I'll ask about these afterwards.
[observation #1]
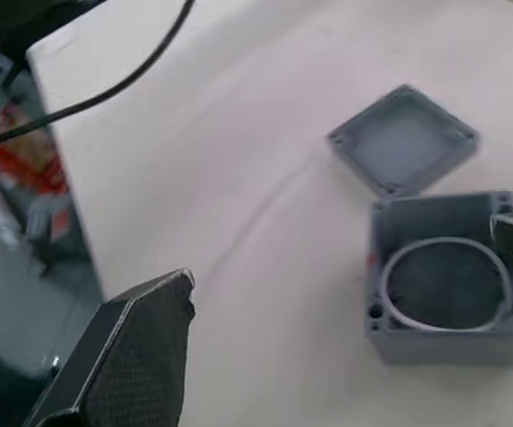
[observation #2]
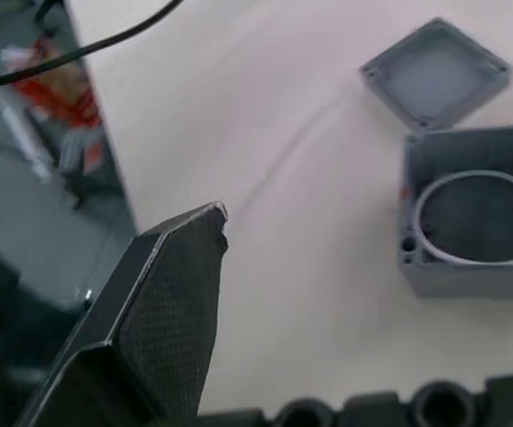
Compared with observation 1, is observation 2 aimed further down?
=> yes
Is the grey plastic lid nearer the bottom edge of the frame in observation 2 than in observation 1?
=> no
